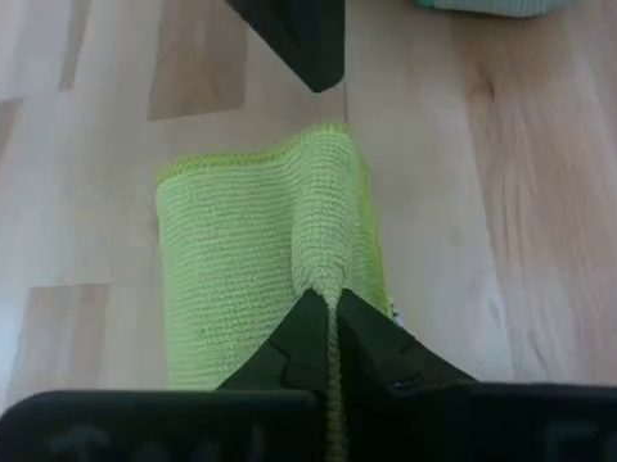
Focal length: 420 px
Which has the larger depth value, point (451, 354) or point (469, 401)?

point (451, 354)

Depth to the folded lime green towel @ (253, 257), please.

around 13cm

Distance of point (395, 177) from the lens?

around 15cm

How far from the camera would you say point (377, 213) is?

around 15cm

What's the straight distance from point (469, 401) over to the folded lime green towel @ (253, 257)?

around 9cm

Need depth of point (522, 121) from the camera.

around 15cm

